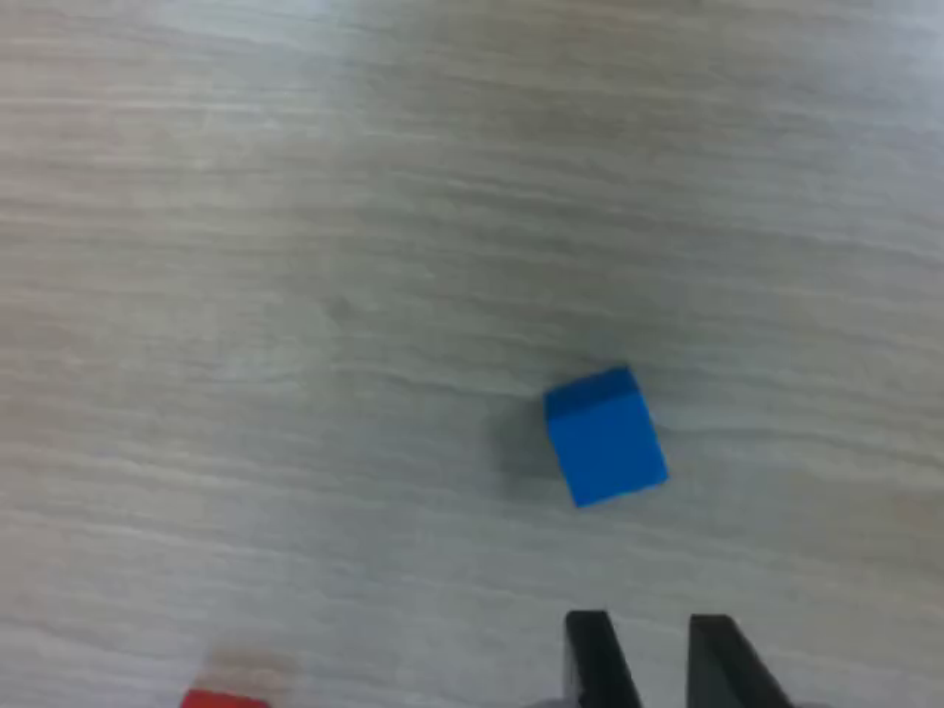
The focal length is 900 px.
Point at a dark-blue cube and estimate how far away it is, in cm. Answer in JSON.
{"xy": [601, 431], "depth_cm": 22.5}
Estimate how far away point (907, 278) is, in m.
0.239
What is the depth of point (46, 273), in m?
0.248
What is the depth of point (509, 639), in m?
0.270
